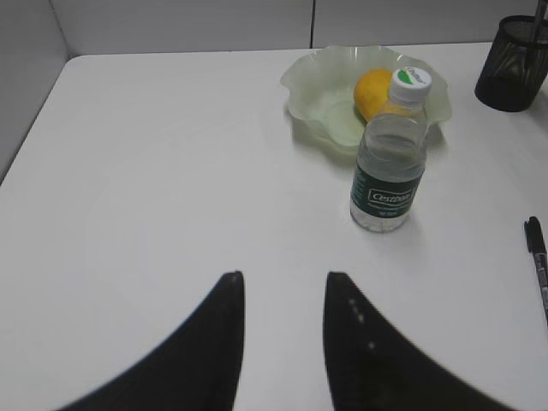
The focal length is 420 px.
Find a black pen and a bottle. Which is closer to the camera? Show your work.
Black pen: at (533, 233), depth ≈ 43.2 cm
Bottle: at (390, 162), depth ≈ 37.1 cm
Comparison: 37.1 < 43.2
Closer to the camera: bottle
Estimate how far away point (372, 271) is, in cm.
40.8
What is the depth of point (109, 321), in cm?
37.3
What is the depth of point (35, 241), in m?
0.432
